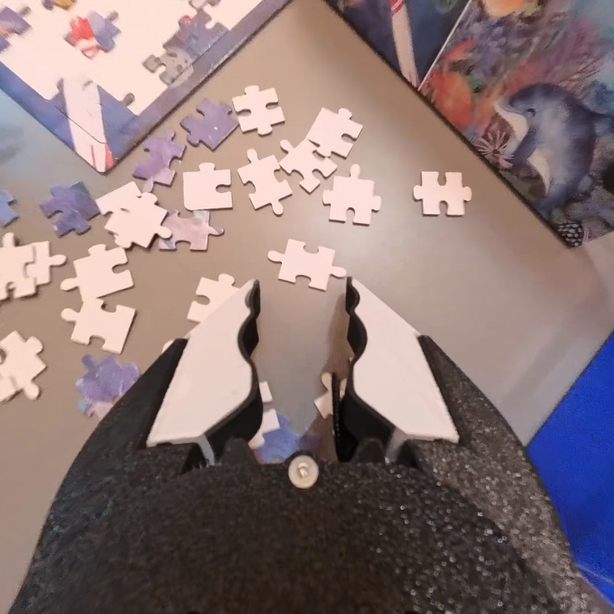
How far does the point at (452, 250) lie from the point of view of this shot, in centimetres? I'd estimate 17.0 cm.
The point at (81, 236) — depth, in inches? Estimated at 6.6 in.
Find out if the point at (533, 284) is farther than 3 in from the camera yes
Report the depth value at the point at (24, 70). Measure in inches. It's 7.2 in away.
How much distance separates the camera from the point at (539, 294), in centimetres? About 16.6 cm.
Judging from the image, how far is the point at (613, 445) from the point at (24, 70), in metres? Estimated: 0.415 m.
